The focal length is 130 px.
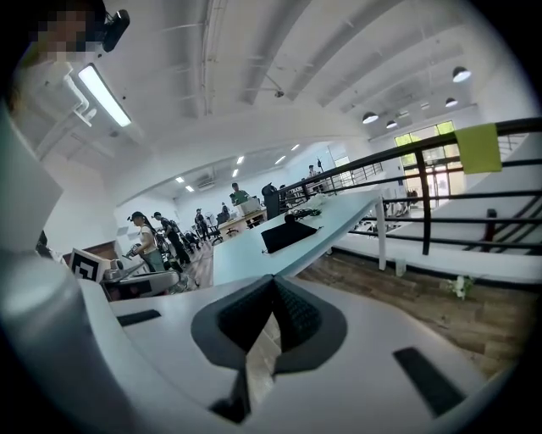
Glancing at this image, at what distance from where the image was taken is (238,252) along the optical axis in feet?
2.27

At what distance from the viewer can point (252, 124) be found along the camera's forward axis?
292.9 cm

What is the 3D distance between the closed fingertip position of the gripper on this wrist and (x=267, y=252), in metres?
0.47

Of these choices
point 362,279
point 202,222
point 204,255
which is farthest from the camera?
point 202,222

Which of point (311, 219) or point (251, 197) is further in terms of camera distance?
point (251, 197)

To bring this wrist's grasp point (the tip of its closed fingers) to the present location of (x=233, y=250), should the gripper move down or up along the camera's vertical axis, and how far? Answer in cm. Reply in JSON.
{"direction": "down", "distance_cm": 16.9}

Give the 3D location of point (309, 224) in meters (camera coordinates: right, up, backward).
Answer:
(0.211, -0.057, -0.710)

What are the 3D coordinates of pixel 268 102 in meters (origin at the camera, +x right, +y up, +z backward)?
(-0.100, 3.226, -3.028)

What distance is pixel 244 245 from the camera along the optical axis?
0.77 meters

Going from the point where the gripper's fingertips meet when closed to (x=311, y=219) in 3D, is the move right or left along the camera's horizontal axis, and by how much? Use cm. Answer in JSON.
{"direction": "right", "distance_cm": 24.9}

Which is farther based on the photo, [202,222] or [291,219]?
[202,222]

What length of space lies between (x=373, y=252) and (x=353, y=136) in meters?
5.70

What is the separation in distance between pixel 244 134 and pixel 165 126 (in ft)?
6.33

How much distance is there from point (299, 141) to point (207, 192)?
4.36 metres

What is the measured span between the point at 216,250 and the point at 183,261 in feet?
11.23

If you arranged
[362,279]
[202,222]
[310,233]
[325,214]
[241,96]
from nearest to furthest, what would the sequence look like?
[310,233], [325,214], [362,279], [241,96], [202,222]

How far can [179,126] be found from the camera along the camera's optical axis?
224.8cm

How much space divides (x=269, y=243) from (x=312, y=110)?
16.587ft

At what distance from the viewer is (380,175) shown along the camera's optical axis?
4.78 metres

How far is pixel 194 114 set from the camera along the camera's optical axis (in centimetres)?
227.0

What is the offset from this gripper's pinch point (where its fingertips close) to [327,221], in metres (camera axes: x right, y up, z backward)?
(0.294, 0.014, -0.532)

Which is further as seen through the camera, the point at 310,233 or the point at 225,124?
the point at 225,124

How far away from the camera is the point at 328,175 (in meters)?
1.32

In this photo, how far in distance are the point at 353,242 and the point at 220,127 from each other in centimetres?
353.8

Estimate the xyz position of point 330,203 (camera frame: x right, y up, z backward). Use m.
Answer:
(0.455, 0.080, -0.946)

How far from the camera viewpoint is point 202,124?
2.46 meters

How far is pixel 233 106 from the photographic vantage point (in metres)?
2.67
